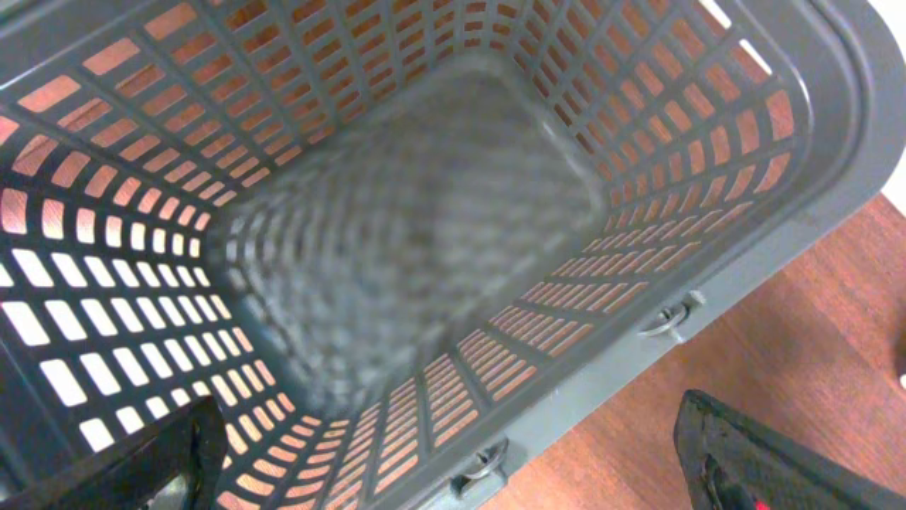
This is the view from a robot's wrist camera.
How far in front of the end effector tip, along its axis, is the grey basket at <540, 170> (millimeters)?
384 mm.

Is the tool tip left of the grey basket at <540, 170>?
Yes.

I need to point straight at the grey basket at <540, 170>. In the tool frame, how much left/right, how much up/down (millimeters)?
Right: 85 mm / down: 54 mm.

